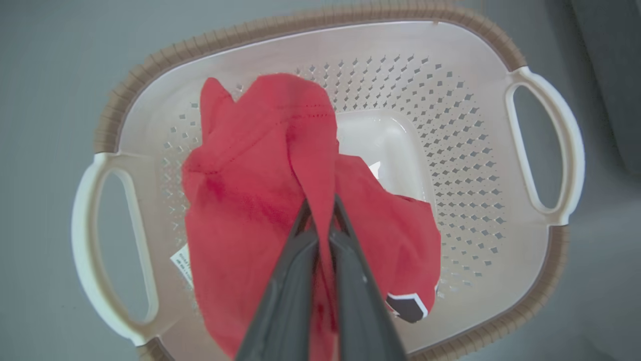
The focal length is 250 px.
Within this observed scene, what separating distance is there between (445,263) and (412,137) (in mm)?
157

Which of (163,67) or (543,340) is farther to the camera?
(543,340)

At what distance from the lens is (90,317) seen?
281 millimetres

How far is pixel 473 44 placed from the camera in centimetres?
18.9

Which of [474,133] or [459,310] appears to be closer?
[459,310]

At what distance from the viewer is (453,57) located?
207 millimetres

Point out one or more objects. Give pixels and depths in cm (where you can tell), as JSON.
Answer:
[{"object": "basket", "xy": [545, 145], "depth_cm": 34.7}, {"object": "red clothing", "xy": [241, 201]}]

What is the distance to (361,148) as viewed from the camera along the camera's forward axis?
0.32m

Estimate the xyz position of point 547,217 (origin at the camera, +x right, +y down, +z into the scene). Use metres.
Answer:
(0.167, 0.019, 0.174)

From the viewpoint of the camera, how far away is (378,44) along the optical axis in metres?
0.21

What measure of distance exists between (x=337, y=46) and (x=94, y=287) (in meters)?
0.23

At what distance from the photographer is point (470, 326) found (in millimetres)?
153

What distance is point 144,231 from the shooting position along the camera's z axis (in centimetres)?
15.9

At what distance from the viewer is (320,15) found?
17.0 centimetres

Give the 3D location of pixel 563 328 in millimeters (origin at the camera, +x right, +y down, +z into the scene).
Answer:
(371, 210, 351)

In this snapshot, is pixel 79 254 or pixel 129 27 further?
pixel 129 27

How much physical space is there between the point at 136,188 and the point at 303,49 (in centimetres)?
16.2

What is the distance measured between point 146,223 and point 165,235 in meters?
0.02
